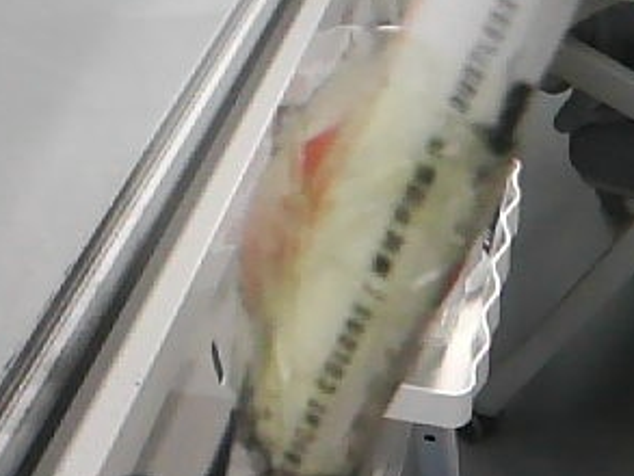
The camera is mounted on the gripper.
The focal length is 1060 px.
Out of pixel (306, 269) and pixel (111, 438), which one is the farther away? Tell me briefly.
Comparing pixel (111, 438) and pixel (306, 269), the more distant object is pixel (111, 438).
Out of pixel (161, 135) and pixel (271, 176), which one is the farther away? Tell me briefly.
Comparing pixel (271, 176) and pixel (161, 135), the more distant object is pixel (161, 135).
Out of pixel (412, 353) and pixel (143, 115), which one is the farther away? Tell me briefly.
Comparing pixel (143, 115) and pixel (412, 353), the more distant object is pixel (143, 115).
